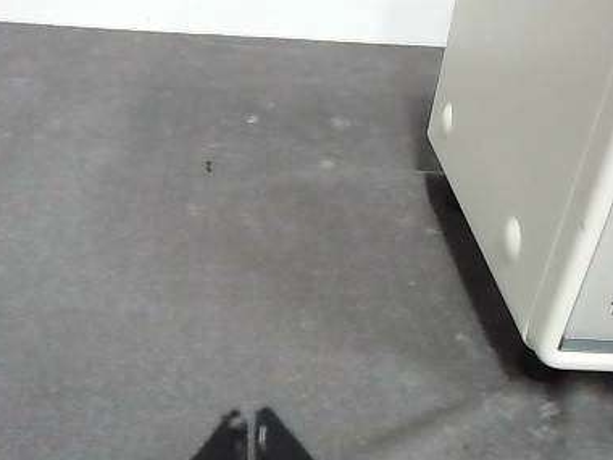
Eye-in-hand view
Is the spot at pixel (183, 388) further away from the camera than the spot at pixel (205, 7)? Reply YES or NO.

NO

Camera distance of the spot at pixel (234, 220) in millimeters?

~409mm

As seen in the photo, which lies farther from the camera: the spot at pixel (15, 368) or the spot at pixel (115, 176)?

the spot at pixel (115, 176)

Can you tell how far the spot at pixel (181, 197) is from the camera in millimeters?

~425mm

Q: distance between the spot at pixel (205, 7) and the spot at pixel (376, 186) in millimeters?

~327mm

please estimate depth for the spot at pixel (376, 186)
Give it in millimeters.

~458mm

